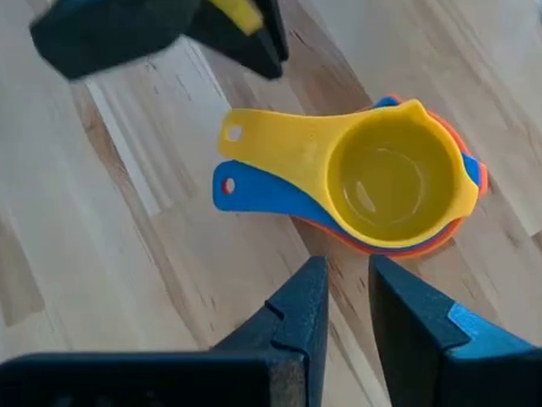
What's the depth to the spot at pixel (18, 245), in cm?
30.0 cm

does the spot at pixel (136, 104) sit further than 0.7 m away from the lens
no

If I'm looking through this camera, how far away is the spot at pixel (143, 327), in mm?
275 mm

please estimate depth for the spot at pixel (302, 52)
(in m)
0.277 m

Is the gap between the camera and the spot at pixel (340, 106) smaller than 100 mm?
no

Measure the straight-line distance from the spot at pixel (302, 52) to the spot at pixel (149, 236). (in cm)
17.1 cm

